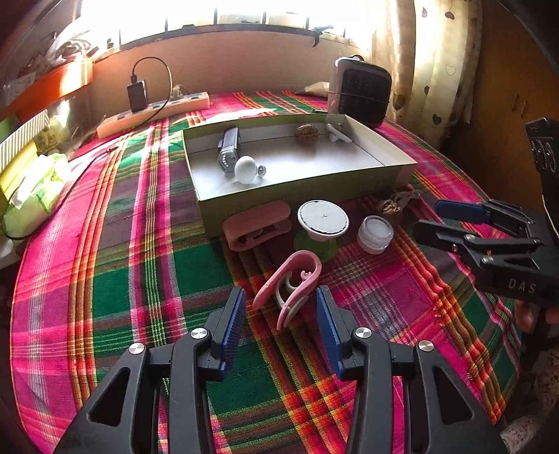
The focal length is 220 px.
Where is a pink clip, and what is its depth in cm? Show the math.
Location: (303, 259)
Edges: (273, 274), (306, 300)
Apparent span = sqrt((306 - 273)^2 + (300 - 274)^2) = 42 px
Real span: about 2.4 cm
Depth = focal length * real span / apparent span = 220 * 2.4 / 42 = 12.6 cm
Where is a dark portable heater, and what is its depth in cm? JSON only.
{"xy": [360, 86], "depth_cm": 28.6}
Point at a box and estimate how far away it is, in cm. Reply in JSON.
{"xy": [307, 180], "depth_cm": 15.3}
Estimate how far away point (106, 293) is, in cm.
11.6
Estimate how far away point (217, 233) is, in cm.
15.3
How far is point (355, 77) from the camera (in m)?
0.275
